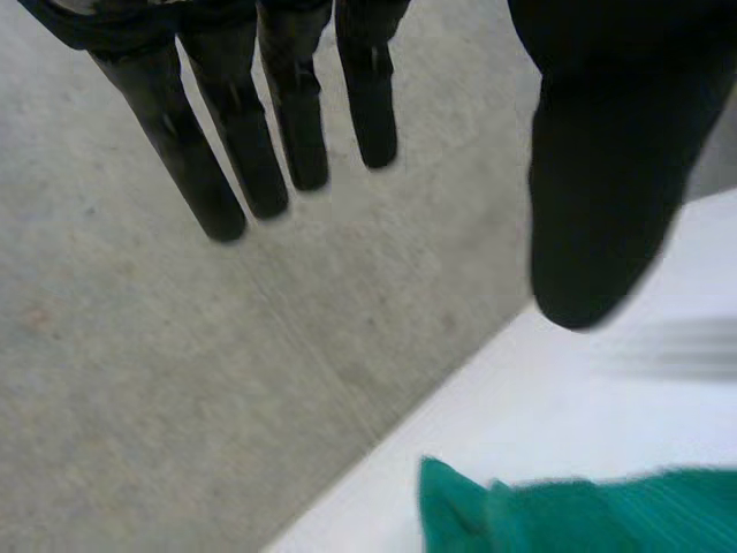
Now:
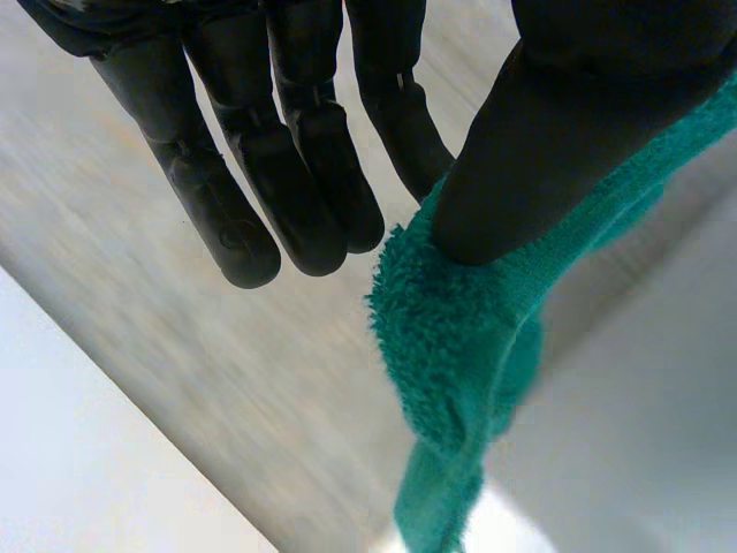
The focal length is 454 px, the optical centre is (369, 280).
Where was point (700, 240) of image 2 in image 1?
[418, 416]
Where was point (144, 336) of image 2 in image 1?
out of view
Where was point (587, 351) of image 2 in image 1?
[316, 511]
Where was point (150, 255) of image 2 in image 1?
out of view
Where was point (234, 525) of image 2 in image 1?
out of view
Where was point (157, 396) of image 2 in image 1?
out of view
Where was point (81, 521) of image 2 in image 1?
out of view
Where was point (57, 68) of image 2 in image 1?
out of view
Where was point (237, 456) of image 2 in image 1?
out of view
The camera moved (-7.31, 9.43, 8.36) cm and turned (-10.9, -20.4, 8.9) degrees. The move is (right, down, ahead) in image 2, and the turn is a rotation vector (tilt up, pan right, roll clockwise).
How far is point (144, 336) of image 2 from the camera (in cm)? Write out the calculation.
In image 1: out of view, so can't triangulate
Depth by eye ≈ 56.2 cm
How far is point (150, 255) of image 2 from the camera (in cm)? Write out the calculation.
In image 1: out of view, so can't triangulate
Depth by eye ≈ 56.2 cm
